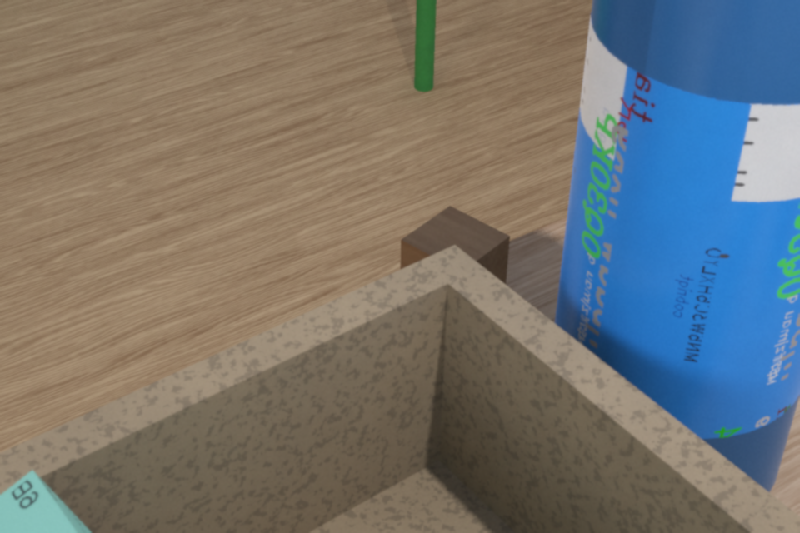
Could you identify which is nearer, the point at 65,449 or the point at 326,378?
the point at 65,449

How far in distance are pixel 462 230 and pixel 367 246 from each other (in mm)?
1136

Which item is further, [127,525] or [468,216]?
[468,216]

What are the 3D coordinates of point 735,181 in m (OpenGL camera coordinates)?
(0.081, 0.020, -0.318)

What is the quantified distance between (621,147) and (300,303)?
1.201 metres

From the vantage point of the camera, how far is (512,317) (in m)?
0.359

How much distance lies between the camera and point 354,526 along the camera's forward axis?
393 millimetres

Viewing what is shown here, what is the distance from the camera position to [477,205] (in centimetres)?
167.3

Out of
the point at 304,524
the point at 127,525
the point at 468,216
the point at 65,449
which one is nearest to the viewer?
the point at 65,449

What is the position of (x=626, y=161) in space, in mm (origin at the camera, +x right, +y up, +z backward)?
(57, 26, -330)

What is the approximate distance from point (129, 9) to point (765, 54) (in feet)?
6.171

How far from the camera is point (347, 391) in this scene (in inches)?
14.46

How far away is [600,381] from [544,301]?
5.60 inches

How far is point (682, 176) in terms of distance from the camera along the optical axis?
1.055 feet

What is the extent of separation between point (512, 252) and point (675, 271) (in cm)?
16.8

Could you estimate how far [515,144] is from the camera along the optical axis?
1785 mm

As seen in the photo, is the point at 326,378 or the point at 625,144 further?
the point at 326,378

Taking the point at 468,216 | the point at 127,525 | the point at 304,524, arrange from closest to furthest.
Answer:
1. the point at 127,525
2. the point at 304,524
3. the point at 468,216

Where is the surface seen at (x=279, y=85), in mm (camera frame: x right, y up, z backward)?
(-174, 261, -1897)

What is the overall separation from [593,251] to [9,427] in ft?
3.644

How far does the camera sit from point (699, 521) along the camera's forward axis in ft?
1.035

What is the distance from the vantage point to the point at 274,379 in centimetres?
34.5

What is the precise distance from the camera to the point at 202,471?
0.347 m
